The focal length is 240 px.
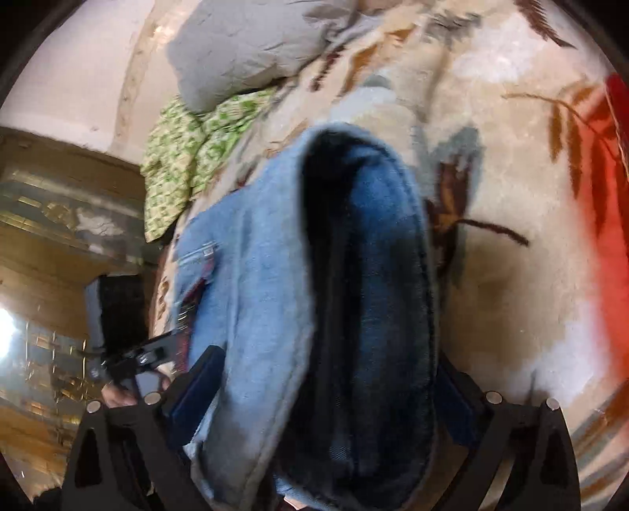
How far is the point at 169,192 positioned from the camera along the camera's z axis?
61.6 cm

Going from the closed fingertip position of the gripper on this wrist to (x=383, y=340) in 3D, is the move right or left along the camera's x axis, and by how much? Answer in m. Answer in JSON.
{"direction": "right", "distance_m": 0.025}

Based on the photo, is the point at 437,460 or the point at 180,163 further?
the point at 180,163

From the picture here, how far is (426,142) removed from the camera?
0.427 ft

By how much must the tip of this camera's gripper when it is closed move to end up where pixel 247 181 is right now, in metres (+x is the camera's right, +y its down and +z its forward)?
(-0.105, -0.178, 0.199)

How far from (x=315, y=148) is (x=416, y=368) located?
9.1 centimetres

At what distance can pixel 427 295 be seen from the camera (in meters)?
0.085

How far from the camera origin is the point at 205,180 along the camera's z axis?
0.537 meters

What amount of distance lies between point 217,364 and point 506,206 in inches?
5.90

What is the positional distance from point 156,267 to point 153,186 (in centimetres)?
61.7

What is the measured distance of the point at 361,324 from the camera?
96 mm

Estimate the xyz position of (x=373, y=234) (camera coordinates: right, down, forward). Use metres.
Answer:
(0.022, -0.017, 0.095)

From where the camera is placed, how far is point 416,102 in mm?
109

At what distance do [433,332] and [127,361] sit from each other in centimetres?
19.6

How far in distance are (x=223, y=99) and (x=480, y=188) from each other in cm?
60.7

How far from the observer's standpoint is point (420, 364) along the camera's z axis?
0.276ft

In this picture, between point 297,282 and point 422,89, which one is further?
point 422,89

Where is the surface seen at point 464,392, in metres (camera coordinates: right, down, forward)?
(0.051, 0.040, 0.066)

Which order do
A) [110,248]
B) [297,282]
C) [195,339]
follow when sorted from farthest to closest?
[110,248] > [195,339] > [297,282]

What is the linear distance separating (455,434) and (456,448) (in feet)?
0.077

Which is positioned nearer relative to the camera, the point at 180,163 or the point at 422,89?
the point at 422,89

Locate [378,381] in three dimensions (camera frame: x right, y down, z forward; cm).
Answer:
(2.4, 4.2, 8.9)

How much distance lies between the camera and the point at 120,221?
95.2 centimetres

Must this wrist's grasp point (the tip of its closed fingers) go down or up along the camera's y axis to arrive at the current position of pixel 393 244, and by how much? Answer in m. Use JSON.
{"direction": "up", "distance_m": 0.049}

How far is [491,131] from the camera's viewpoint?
0.312 ft

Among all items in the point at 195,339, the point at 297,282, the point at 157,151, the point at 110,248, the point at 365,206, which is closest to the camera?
the point at 297,282

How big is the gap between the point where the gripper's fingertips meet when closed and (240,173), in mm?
345
